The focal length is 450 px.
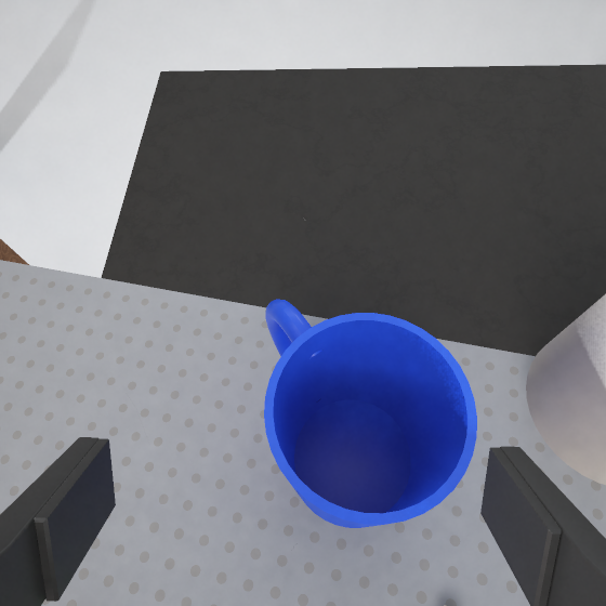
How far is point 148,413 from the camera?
0.26 meters

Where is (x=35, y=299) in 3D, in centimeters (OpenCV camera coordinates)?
(-18.1, -0.3, 30.2)

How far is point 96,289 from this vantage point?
0.30m

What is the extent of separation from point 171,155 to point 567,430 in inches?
12.91

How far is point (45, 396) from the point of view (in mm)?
270

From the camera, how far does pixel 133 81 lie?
5.331ft

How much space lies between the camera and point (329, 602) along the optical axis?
0.22m

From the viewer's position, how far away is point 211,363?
275 millimetres

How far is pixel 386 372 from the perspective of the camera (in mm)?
202

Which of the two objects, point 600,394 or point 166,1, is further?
point 166,1

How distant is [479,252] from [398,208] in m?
0.07

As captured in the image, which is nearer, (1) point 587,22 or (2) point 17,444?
(2) point 17,444

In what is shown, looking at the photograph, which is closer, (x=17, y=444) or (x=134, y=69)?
(x=17, y=444)

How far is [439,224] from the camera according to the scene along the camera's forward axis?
315mm

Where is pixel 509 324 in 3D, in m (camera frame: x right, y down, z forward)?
(0.128, 0.013, 0.278)

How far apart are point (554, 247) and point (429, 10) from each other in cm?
183.8

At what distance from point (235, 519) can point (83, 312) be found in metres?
0.17

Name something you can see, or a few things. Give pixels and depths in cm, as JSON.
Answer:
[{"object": "mug", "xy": [366, 416], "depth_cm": 25.2}]
